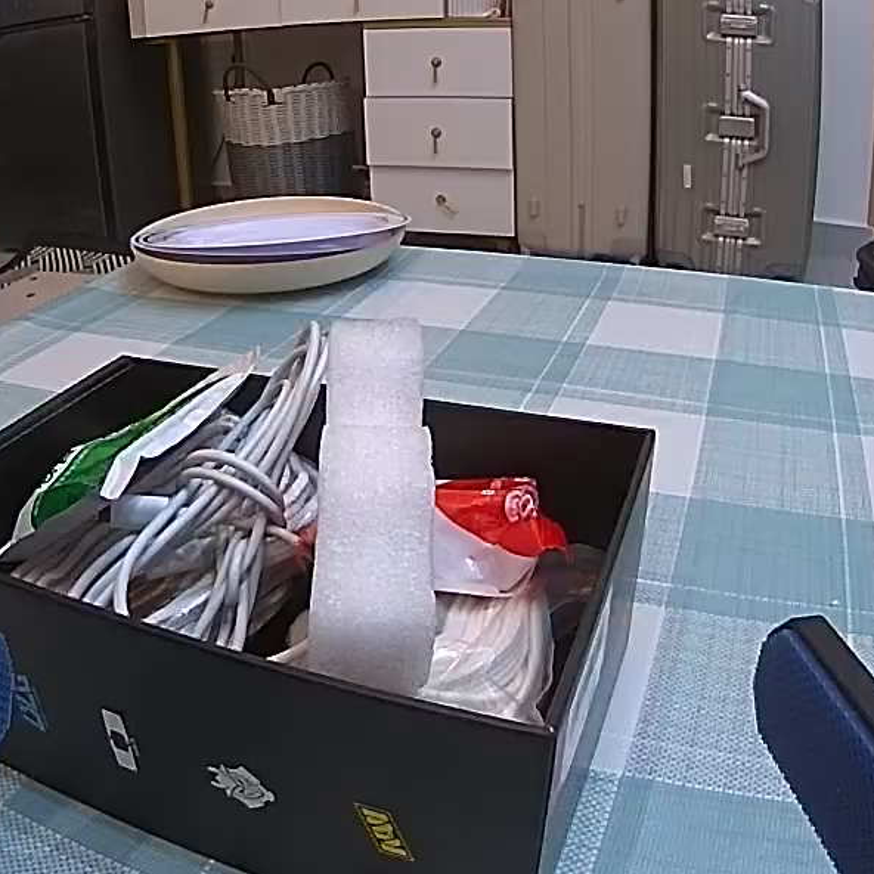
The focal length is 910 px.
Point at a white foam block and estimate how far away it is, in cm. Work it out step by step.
Pixel: (378, 353)
Edges: (327, 374), (422, 374)
Size in the image = 422 - 327 = 95 px
Physical size: about 2.2 cm
Depth = focal length * physical size / size in the image = 910 * 2.2 / 95 = 21.1 cm
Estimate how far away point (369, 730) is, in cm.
15.4
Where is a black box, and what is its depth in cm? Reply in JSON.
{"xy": [386, 806], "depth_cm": 16.0}
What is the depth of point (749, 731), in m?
0.225
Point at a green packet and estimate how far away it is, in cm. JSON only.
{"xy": [90, 480], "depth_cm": 22.0}
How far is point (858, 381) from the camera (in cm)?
43.4
